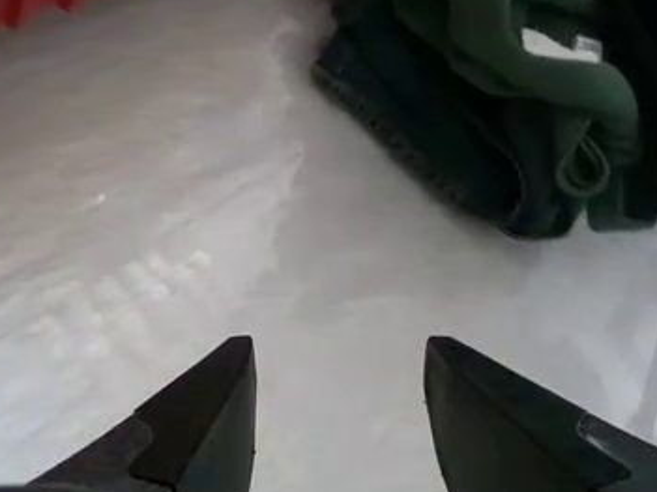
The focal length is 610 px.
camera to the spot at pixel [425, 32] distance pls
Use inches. 16.0 inches
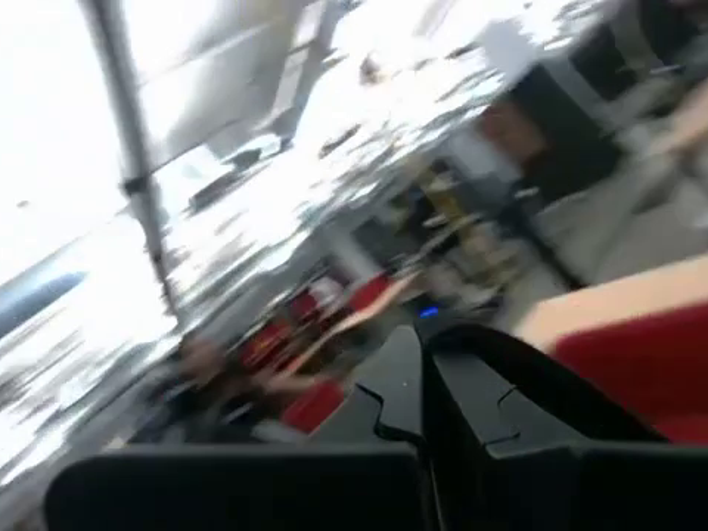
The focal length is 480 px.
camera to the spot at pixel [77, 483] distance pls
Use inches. 1.4 inches
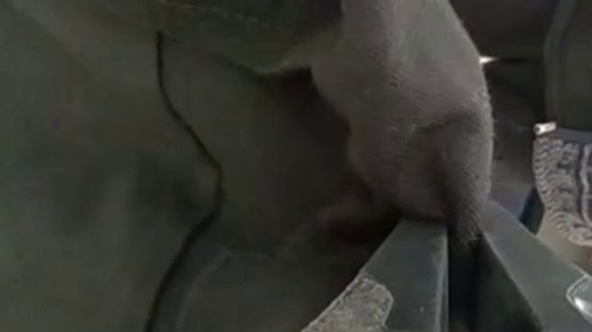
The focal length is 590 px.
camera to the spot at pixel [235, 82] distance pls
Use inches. 5.5 inches
